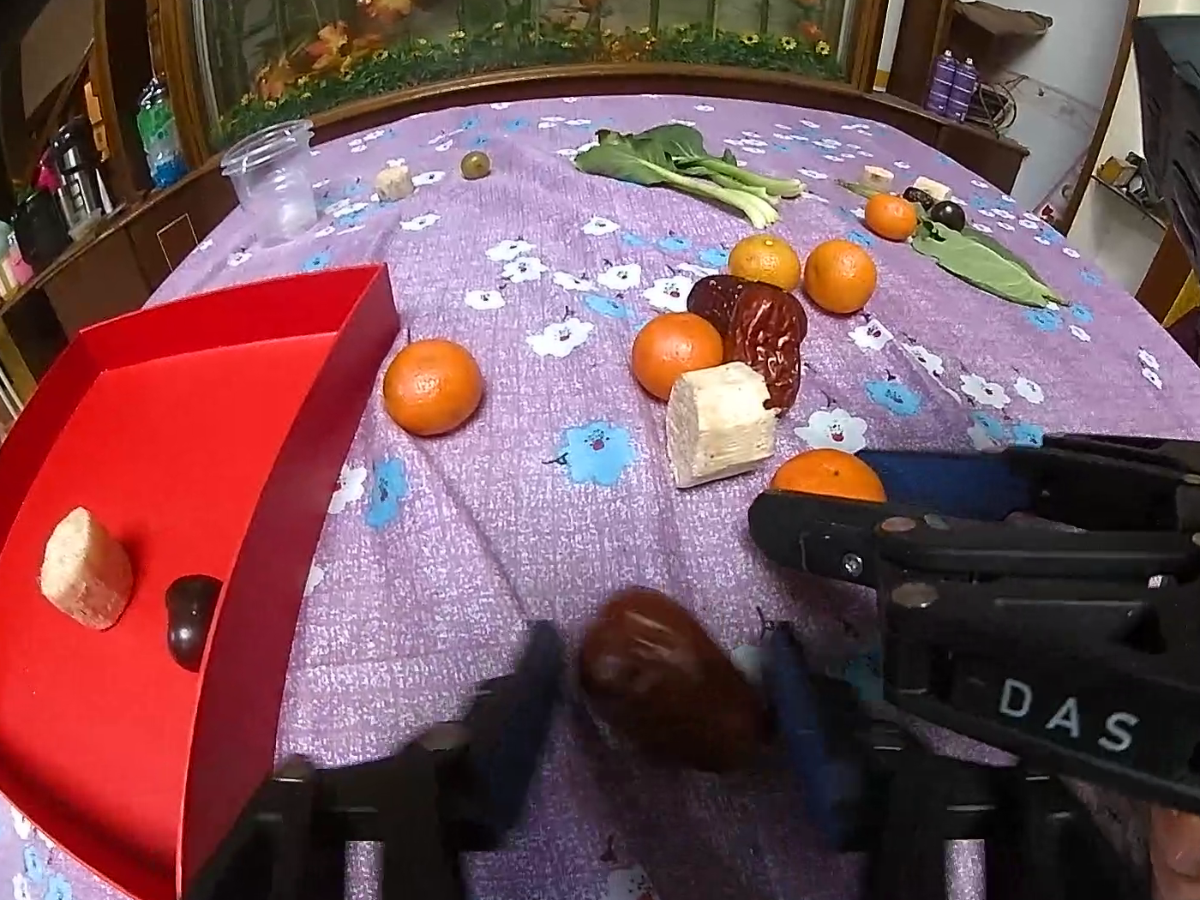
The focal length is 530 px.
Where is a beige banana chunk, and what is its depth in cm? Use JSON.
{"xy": [720, 427], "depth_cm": 14.2}
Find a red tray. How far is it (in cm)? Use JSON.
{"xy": [230, 447], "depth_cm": 15.5}
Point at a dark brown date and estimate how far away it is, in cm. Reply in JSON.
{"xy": [654, 675], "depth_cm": 9.8}
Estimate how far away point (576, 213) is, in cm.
28.4
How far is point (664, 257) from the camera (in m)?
0.241
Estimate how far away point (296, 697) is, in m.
0.109
